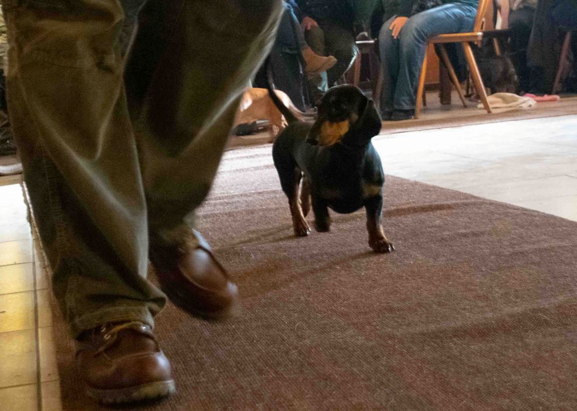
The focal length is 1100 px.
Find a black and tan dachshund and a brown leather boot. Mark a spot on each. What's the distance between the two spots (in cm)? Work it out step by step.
Black and tan dachshund: pixel (333, 163), depth ≈ 242.5 cm
Brown leather boot: pixel (123, 363), depth ≈ 196.9 cm
Difference in the image plane ≈ 54.7 cm
Depth difference = 242.5 - 196.9 = 45.6 cm
Straight-line distance = sqrt(difference in the image plane^2 + depth difference^2) = sqrt(54.7^2 + 45.6^2) = 71.2 cm
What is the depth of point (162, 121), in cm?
204.4
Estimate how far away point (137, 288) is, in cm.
199.1
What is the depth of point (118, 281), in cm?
198.0
